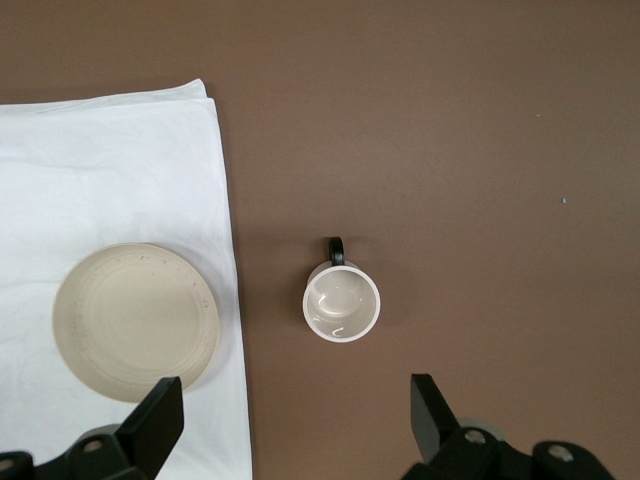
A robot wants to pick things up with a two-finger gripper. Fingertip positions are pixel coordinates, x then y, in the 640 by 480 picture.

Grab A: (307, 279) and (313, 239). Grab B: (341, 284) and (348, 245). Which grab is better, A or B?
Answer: B

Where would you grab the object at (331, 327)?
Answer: [[349, 307], [369, 338]]

